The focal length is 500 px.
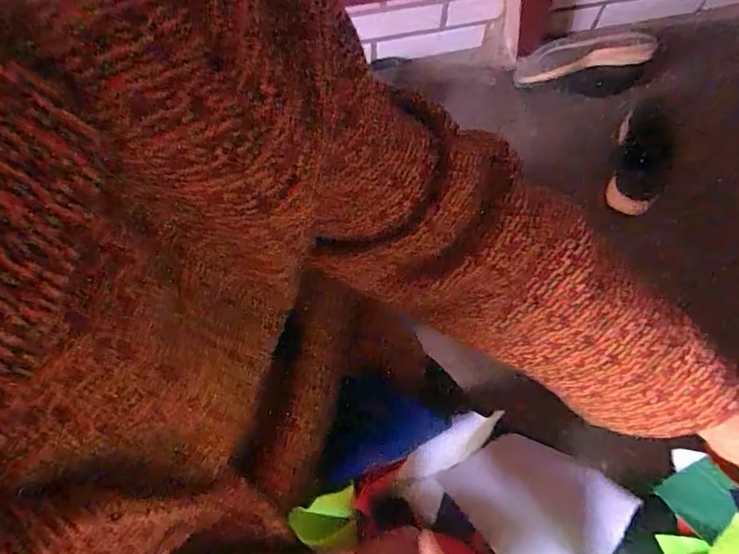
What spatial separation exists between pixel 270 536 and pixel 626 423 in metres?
0.25

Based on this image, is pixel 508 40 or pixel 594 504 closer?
pixel 594 504

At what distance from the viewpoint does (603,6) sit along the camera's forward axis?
1063mm

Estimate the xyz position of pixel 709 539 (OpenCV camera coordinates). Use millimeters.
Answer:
(242, 187, 367)

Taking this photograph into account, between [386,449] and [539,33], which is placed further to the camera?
[539,33]

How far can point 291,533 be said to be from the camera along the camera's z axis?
35.0 cm

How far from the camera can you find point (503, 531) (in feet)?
1.30

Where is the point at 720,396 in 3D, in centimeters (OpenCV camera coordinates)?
(20.5, 7.0, 30.1)

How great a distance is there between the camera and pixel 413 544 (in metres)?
0.35

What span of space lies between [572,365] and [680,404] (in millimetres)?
65

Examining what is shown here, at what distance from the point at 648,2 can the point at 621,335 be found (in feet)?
3.55

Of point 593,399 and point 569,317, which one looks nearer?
point 569,317

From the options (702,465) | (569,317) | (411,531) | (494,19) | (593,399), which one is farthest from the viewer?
(494,19)

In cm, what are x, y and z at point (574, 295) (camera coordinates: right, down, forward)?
(11.7, 1.0, 29.2)

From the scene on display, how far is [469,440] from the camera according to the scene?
15.53 inches

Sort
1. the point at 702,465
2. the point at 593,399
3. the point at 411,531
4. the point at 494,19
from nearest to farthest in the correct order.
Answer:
the point at 593,399, the point at 411,531, the point at 702,465, the point at 494,19

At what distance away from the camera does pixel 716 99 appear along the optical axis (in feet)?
3.66

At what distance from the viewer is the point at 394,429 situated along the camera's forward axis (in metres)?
0.38

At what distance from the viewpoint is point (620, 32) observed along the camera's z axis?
40.12 inches

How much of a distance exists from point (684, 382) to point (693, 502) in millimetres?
149

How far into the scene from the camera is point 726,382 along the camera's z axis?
302mm

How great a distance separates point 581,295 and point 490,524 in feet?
0.70

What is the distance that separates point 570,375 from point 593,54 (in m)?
0.90
